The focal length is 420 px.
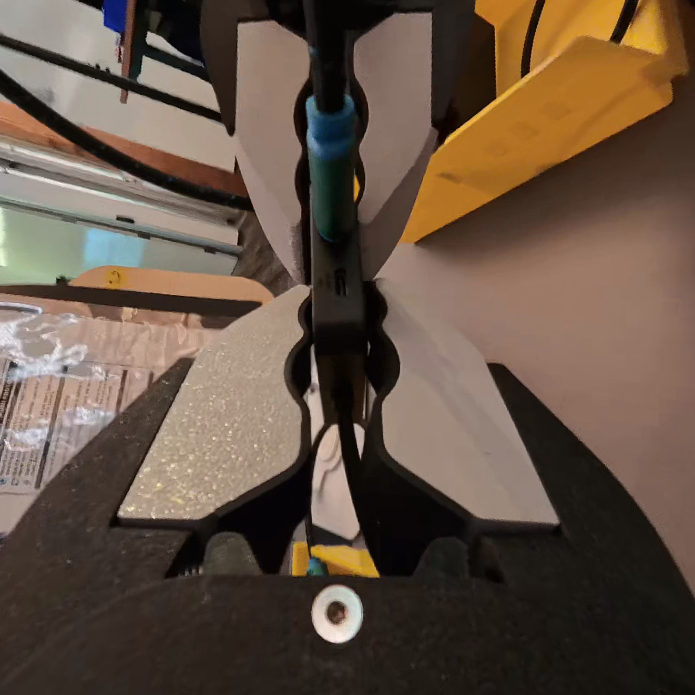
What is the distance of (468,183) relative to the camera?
0.342 metres

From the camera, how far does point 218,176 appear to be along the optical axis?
2950 mm

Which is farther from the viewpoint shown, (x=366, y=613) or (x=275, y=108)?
(x=275, y=108)

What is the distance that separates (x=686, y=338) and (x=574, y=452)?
0.224m

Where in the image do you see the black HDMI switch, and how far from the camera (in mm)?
[337, 303], 97 mm

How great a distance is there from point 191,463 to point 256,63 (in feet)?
0.434

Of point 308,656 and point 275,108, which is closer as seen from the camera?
point 308,656

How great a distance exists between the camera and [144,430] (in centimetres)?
7.7

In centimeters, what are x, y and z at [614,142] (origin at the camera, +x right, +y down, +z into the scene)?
(18.5, -14.5, 28.7)

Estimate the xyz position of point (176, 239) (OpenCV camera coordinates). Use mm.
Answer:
(-1719, -1105, 4120)

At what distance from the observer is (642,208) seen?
0.268m

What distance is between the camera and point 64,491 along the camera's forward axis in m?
0.068

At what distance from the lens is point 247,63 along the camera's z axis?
136 mm

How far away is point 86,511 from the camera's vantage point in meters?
0.065

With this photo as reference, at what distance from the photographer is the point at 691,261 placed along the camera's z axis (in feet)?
0.793

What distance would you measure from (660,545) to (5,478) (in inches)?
19.95

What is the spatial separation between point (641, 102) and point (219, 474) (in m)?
0.321
